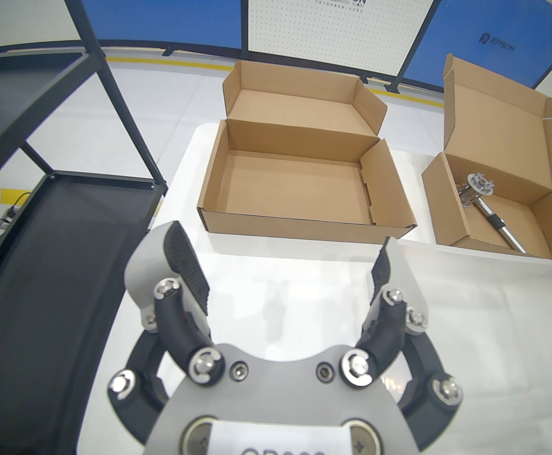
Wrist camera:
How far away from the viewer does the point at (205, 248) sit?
32.2 cm
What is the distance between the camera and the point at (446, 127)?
42.1 cm
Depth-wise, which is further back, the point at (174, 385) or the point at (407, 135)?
the point at (407, 135)
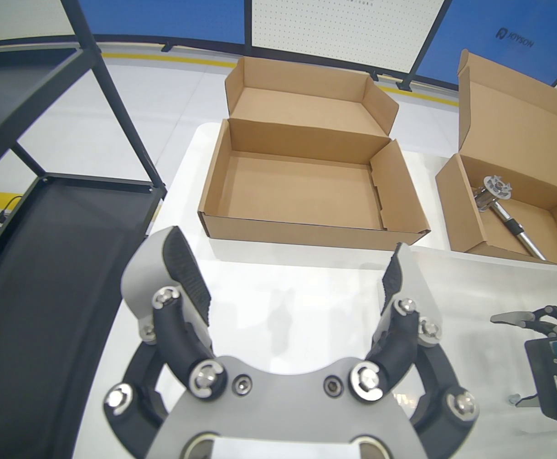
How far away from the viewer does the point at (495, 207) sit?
42.8 cm
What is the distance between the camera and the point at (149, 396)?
7.1 cm
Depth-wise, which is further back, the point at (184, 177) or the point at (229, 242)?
the point at (184, 177)
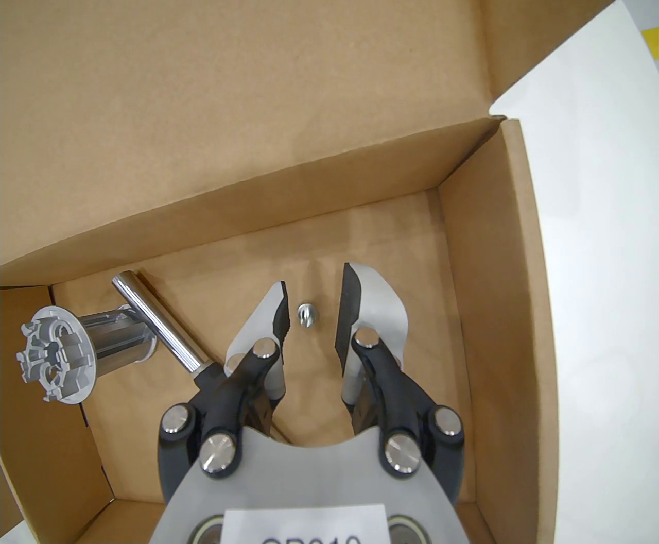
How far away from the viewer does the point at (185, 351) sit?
15.9 cm
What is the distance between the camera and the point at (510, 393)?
10.0 cm
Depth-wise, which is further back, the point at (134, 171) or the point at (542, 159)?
the point at (542, 159)
